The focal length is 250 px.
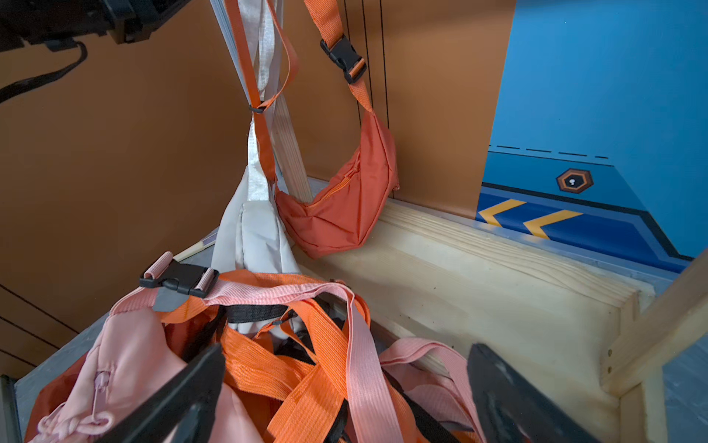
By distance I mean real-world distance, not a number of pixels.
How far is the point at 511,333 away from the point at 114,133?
2.605 feet

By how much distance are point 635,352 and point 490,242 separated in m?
0.201

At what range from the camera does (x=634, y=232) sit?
408mm

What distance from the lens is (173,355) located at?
0.296 m

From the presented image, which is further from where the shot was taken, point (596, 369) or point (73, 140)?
point (73, 140)

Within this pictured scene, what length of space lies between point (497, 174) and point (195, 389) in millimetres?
538

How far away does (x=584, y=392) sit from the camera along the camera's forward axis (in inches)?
11.70

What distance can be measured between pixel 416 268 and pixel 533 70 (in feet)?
1.113

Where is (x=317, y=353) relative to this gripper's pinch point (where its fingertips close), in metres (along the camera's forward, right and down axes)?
(0.170, -0.032, 0.086)

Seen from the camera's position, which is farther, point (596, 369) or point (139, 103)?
point (139, 103)

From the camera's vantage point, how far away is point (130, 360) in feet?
0.814

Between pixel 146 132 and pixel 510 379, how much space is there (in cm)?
71.7

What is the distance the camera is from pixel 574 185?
416mm

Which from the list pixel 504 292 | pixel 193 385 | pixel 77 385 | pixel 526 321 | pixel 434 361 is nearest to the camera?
pixel 193 385

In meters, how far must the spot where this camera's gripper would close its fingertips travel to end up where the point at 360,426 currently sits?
0.155

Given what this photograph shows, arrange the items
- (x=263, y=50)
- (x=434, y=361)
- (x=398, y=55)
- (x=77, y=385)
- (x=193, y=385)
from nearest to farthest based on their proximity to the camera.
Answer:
(x=193, y=385) → (x=77, y=385) → (x=434, y=361) → (x=263, y=50) → (x=398, y=55)

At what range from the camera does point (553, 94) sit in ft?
1.203

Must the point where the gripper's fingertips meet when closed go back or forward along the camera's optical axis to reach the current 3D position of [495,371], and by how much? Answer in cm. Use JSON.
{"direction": "back", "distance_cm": 1.7}

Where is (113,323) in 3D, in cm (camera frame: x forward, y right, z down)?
(24.3, -22.9, 9.8)

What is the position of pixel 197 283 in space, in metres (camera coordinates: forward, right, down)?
(0.254, -0.152, 0.064)

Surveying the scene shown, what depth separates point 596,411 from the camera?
284mm

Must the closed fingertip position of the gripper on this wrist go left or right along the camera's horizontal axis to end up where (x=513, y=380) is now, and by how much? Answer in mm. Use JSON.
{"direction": "right", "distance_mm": 48}

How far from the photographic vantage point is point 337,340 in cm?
25.7

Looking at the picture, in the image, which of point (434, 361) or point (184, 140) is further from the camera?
point (184, 140)

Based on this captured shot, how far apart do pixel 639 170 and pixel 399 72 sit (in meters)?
0.396

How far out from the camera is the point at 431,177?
0.563 meters

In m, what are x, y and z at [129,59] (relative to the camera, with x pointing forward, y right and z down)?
(0.497, -0.435, -0.293)
